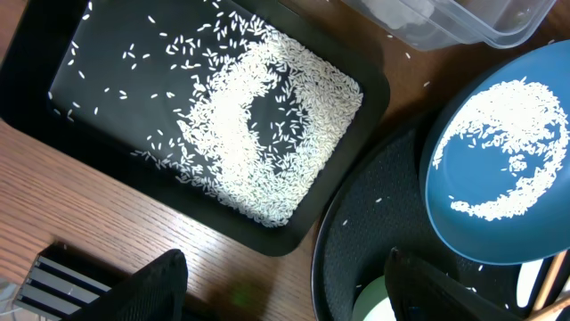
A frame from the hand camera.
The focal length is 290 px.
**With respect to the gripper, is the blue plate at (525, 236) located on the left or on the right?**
right

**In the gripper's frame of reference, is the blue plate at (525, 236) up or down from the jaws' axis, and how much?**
down by 12.6 cm

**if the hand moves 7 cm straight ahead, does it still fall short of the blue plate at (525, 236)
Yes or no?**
yes

